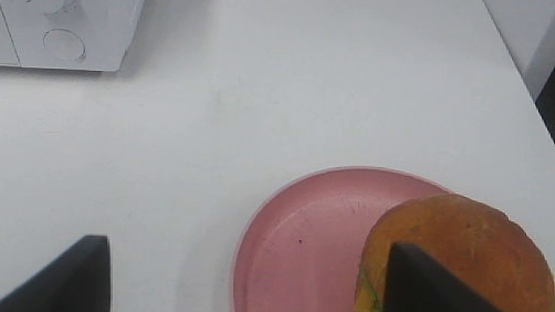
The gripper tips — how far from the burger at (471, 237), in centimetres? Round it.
Estimated at 21 cm.
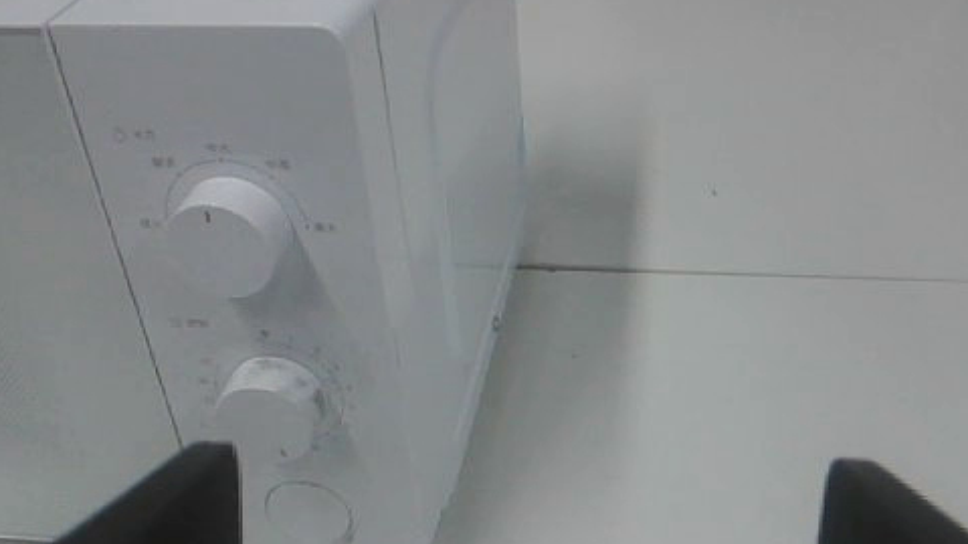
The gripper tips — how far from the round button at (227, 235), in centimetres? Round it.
Estimated at 23 cm.
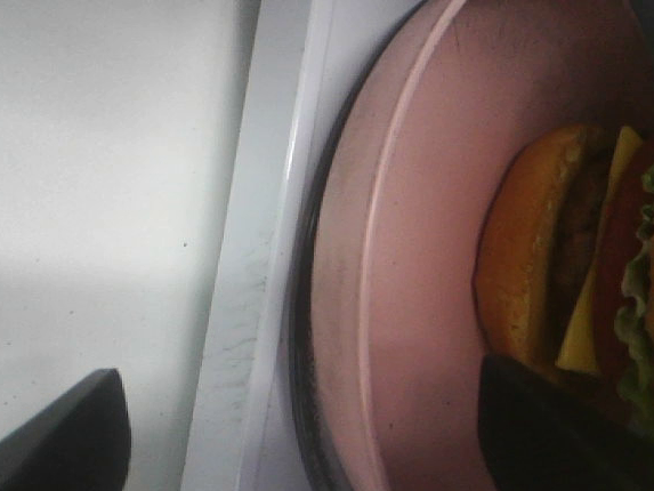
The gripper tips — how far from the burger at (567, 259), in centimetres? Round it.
Estimated at 11 cm.
